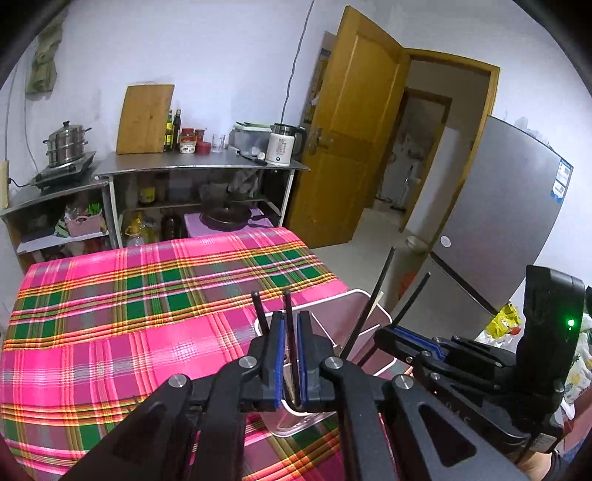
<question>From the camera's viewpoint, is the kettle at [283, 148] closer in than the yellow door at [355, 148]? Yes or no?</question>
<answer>Yes</answer>
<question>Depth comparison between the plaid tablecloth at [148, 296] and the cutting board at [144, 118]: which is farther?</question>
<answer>cutting board</answer>
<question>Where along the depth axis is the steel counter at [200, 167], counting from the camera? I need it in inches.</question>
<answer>38.2</answer>
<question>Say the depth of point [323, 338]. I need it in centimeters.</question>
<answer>9.5</answer>
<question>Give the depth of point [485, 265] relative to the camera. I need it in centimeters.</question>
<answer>75.2</answer>
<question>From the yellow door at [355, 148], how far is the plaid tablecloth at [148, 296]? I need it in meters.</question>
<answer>1.668</answer>
